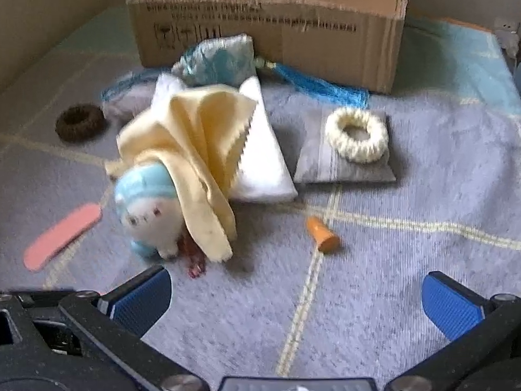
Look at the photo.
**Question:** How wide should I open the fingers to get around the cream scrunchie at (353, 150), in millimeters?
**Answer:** About 43 millimeters, judging by the image.

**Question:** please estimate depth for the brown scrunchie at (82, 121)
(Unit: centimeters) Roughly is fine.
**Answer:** That's 29 centimeters.

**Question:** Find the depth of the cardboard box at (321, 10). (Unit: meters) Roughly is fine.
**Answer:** I'd estimate 0.29 meters.

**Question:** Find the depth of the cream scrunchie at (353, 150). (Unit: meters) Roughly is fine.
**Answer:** About 0.25 meters.

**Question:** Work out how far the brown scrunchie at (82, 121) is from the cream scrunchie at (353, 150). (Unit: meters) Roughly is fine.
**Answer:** My estimate is 0.22 meters.

